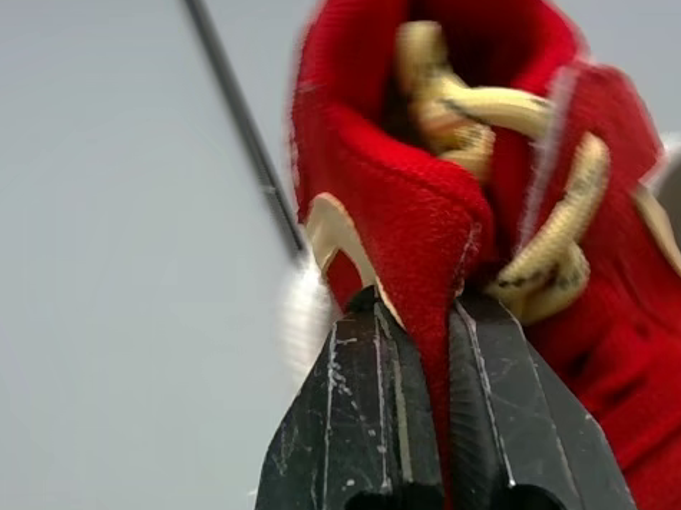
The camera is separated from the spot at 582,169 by 8 cm.
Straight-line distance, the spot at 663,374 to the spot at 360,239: 5 cm.
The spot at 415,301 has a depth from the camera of 8 cm.
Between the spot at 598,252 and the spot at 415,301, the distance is 3 cm.
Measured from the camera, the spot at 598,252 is 9 cm away.
